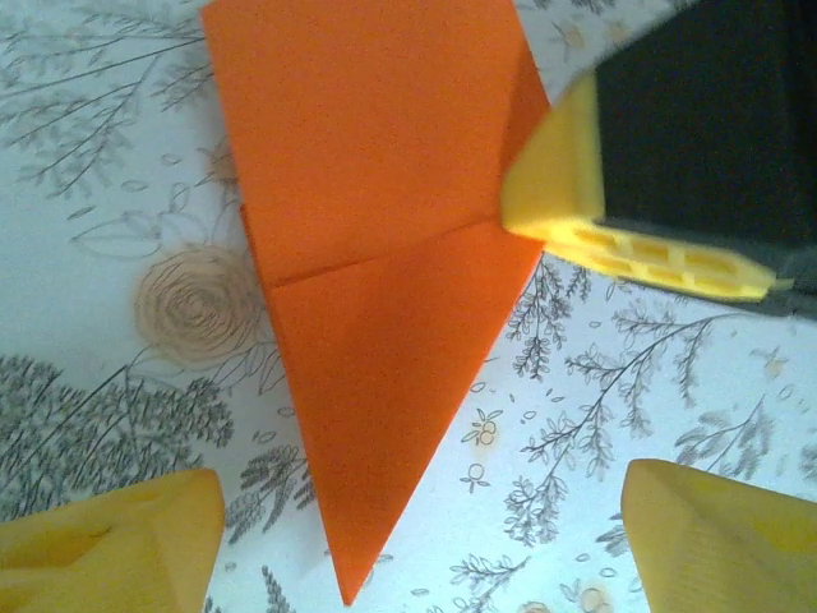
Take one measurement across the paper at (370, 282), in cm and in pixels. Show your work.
Physical size ≈ 7.7 cm
Edge pixels: (268, 304), (540, 248)
Size in pixels = √((540 − 268)² + (304 − 248)²) = 278 px
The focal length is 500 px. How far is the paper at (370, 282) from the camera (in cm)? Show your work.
Depth = focal length × physical size / size in pixels = 500 × 7.7 / 278 = 13.8 cm
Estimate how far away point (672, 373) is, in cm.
21.6
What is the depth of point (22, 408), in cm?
14.6
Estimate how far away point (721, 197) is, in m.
0.09
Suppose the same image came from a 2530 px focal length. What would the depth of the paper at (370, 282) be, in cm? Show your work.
Depth = focal length × physical size / size in pixels = 2530 × 7.7 / 278 = 70.1 cm
